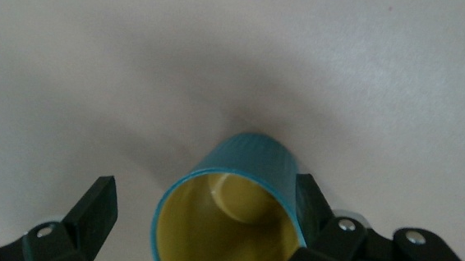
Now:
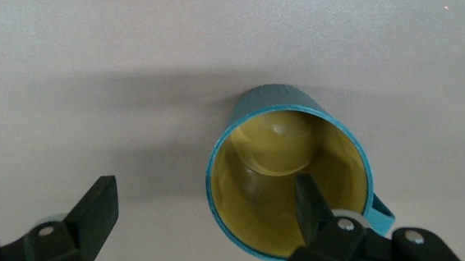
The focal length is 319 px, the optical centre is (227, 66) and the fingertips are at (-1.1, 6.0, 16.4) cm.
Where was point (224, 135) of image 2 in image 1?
[204, 171]
